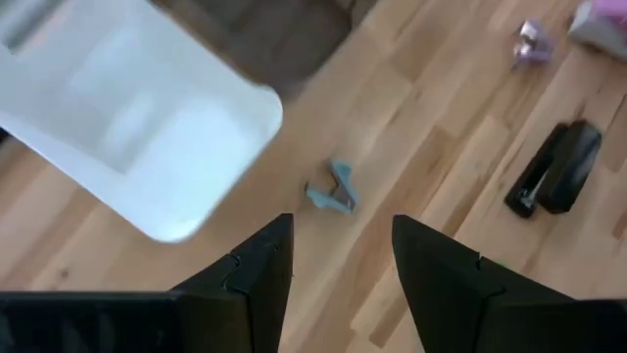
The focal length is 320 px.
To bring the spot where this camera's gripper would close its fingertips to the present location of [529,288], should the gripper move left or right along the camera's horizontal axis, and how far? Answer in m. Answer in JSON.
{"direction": "right", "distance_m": 0.031}

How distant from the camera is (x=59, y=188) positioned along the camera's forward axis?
28.8cm

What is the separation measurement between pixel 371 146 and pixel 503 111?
165 mm

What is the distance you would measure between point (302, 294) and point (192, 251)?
0.115 meters

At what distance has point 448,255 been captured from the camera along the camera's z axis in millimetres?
75

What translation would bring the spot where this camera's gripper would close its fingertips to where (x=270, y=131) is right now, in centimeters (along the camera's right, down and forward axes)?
(-4.4, -5.5, 13.0)

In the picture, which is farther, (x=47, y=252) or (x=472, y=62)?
(x=472, y=62)

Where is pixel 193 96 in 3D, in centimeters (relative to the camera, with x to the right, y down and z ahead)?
(-11.9, -8.1, 30.8)

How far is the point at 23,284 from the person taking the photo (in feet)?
0.916

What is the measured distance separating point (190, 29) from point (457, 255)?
0.330 meters

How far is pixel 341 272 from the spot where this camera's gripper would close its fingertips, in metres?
0.228

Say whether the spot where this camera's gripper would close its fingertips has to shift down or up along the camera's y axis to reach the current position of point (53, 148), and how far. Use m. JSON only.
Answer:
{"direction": "up", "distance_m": 0.041}

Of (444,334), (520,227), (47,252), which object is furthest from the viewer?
(520,227)

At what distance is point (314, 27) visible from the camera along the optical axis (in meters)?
0.334

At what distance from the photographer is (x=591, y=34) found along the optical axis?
37.2 cm

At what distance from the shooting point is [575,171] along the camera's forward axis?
0.322 m

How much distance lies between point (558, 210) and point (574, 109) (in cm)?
14.9

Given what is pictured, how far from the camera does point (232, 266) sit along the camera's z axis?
0.069 metres

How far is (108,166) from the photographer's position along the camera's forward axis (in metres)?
0.285

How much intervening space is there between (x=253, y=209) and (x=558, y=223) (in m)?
0.350

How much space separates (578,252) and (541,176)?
0.365 feet

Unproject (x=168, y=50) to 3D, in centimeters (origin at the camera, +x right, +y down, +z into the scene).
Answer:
(-14.0, -12.3, 30.1)

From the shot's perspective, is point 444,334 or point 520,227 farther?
point 520,227

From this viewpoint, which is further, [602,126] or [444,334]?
[602,126]

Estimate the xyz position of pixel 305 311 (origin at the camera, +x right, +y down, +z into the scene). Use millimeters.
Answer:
(-11, 132, 317)

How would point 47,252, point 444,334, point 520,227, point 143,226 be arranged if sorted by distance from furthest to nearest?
1. point 520,227
2. point 47,252
3. point 143,226
4. point 444,334

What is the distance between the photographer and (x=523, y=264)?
0.356m
